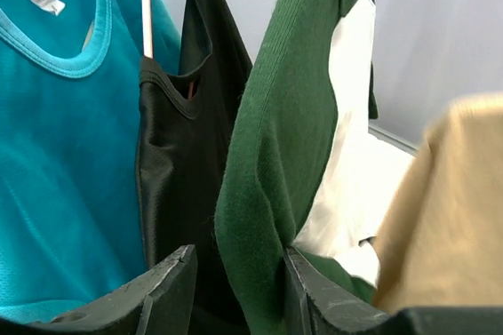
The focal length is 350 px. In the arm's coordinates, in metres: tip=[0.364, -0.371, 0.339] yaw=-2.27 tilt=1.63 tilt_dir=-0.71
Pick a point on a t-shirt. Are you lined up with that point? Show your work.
T-shirt: pixel (469, 211)
Spot straight below the gripper: (236, 253)
Error right in the image ≈ 0.154 m
Error up in the image ≈ 0.080 m
Image right, in the arm's axes = (cos(yaw), sin(yaw)) = (cos(-2.27), sin(-2.27)) = (-0.644, -0.765)
Image up, in the arm's axes = (-sin(yaw), cos(yaw)) = (0.765, -0.644)
Move = error right × image right + error up × image up = 0.154 × (-0.644, -0.765) + 0.080 × (0.765, -0.644) = (-0.038, -0.169) m
Goal = tip + move = (0.364, -0.371) + (-0.038, -0.169) = (0.326, -0.540) m
Length of the move = √((-0.038)² + (-0.169)²) = 0.173 m
Lined up (within 0.02 m)? 0.173 ≥ 0.02, so no
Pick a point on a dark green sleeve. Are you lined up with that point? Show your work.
Dark green sleeve: pixel (265, 202)
Spot straight below the gripper: (236, 253)
Error right in the image ≈ 0.016 m
Error up in the image ≈ 0.000 m
Image right, in the arm's axes = (cos(yaw), sin(yaw)) = (cos(-2.27), sin(-2.27)) = (-0.644, -0.765)
Image up, in the arm's axes = (-sin(yaw), cos(yaw)) = (0.765, -0.644)
Move = error right × image right + error up × image up = 0.016 × (-0.644, -0.765) + 0.000 × (0.765, -0.644) = (-0.010, -0.012) m
Goal = tip + move = (0.364, -0.371) + (-0.010, -0.012) = (0.354, -0.383) m
Length of the move = √((-0.010)² + (-0.012)²) = 0.016 m
Lined up (within 0.02 m)? 0.016 < 0.02, so yes
